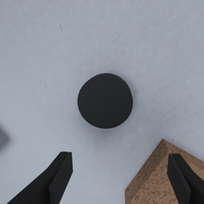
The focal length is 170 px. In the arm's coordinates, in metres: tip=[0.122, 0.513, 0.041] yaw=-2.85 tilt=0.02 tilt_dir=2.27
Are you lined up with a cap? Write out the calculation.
Cap: pixel (105, 101)
Going straight down, the gripper lands at: (120, 128)
Gap right in the image: about -0.014 m
Gap up in the image: about 0.036 m
Image right, in the arm's axes = (cos(yaw), sin(yaw)) = (cos(-2.85), sin(-2.85)) = (-0.958, -0.287)
Image up, in the arm's axes = (-sin(yaw), cos(yaw)) = (0.287, -0.958)
Move = gap right * image right + gap up * image up = -0.014 * (-0.958, -0.287) + 0.036 * (0.287, -0.958) = (0.024, -0.030) m
Goal = tip + move = (0.122, 0.513) + (0.024, -0.030) = (0.146, 0.483) m
Length of the move = sqrt(0.024^2 + (-0.030)^2) = 0.038 m
Lined up (within 0.02 m)? 0.038 >= 0.02, so no
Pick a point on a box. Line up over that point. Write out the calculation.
Box: pixel (157, 181)
Going straight down, the gripper lands at: (120, 128)
Gap right in the image: about 0.039 m
Gap up in the image: about -0.046 m
Image right, in the arm's axes = (cos(yaw), sin(yaw)) = (cos(-2.85), sin(-2.85)) = (-0.958, -0.287)
Image up, in the arm's axes = (-sin(yaw), cos(yaw)) = (0.287, -0.958)
Move = gap right * image right + gap up * image up = 0.039 * (-0.958, -0.287) + (-0.046) * (0.287, -0.958) = (-0.051, 0.033) m
Goal = tip + move = (0.122, 0.513) + (-0.051, 0.033) = (0.071, 0.546) m
Length of the move = sqrt((-0.051)^2 + 0.033^2) = 0.061 m
Already lined up (within 0.02 m)? 0.061 >= 0.02, so no
